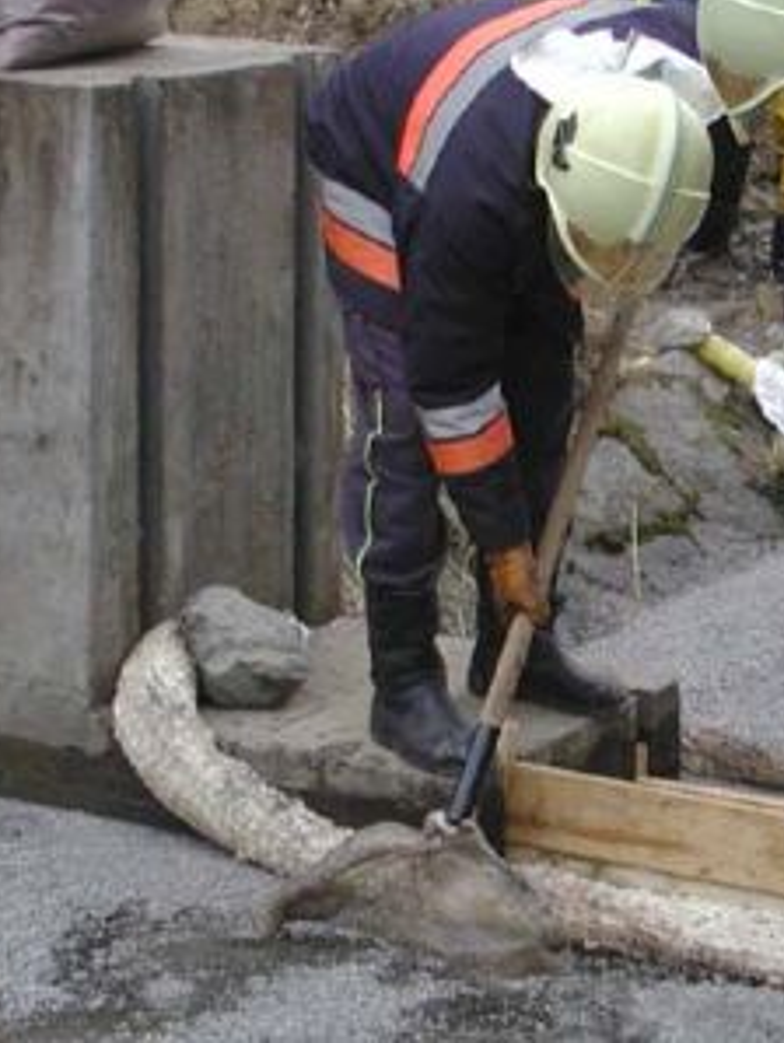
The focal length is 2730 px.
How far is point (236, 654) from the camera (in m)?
4.988
